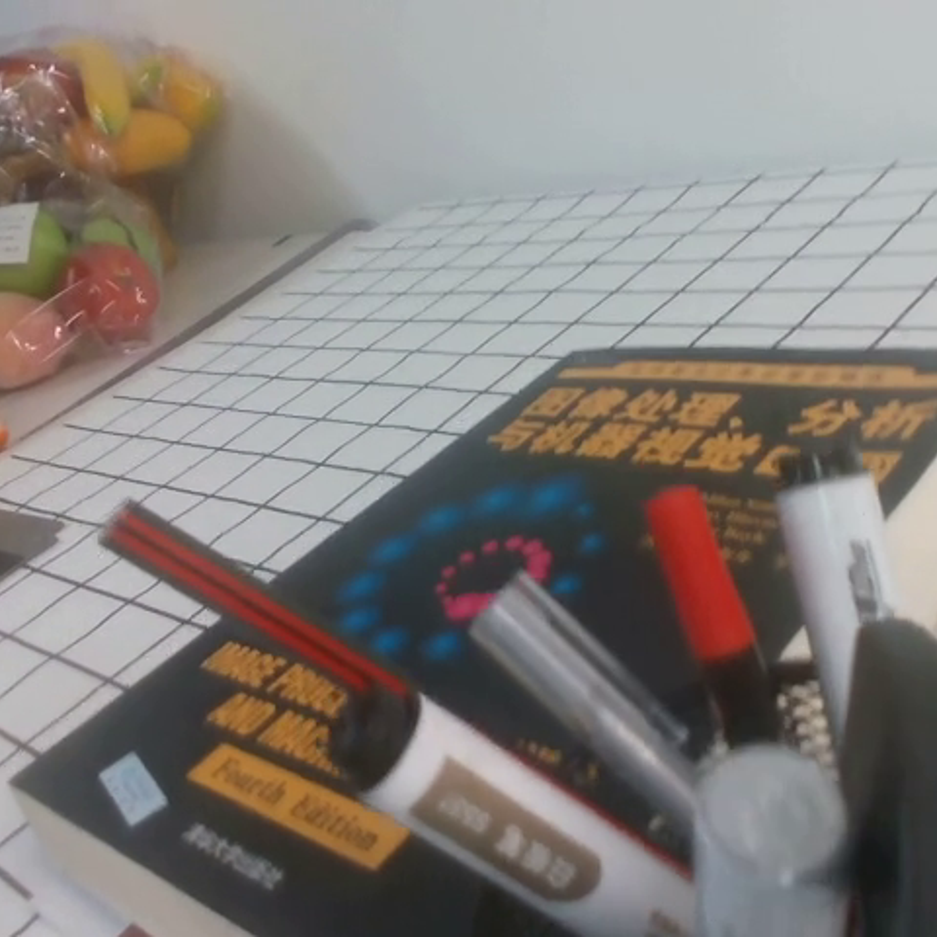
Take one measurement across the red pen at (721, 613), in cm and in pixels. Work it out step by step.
Actual span: about 1.0 cm
Opposite edges: (684, 628), (744, 605)
Apparent span = sqrt((744 - 684)^2 + (628 - 605)^2) = 64 px
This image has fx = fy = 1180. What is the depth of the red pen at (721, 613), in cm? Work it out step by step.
Distance = focal length * actual span / apparent span = 1180 * 1.0 / 64 = 18.4 cm
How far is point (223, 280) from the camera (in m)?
1.060
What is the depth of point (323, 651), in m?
0.176
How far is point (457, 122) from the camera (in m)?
0.978
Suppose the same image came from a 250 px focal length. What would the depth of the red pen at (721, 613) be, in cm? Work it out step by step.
Distance = focal length * actual span / apparent span = 250 * 1.0 / 64 = 3.9 cm
